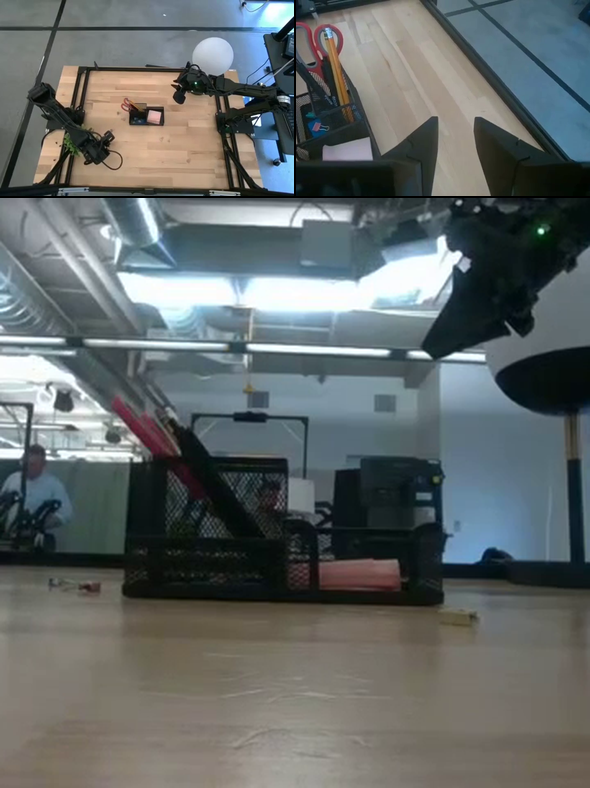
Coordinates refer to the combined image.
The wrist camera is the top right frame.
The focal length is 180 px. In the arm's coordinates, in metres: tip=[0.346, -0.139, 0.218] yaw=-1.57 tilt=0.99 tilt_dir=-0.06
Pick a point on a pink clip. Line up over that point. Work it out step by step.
Pink clip: pixel (317, 126)
Spot straight below the gripper: (438, 188)
Offset right in the picture ≈ -0.209 m
Offset up in the picture ≈ 0.087 m
Picture right, in the arm's axes = (cos(yaw), sin(yaw)) = (cos(-1.57), sin(-1.57)) = (0.001, -1.000)
Picture up, in the arm's axes = (-sin(yaw), cos(yaw)) = (1.000, 0.001)
Move = offset right × picture right + offset up × picture up = -0.209 × (0.001, -1.000) + 0.087 × (1.000, 0.001) = (0.087, 0.209) m
Goal = tip + move = (0.346, -0.139) + (0.087, 0.209) = (0.433, 0.070) m
Distance to move = √(0.087² + 0.209²) = 0.226 m
Already lined up (within 0.02 m)? 0.226 ≥ 0.02, so no
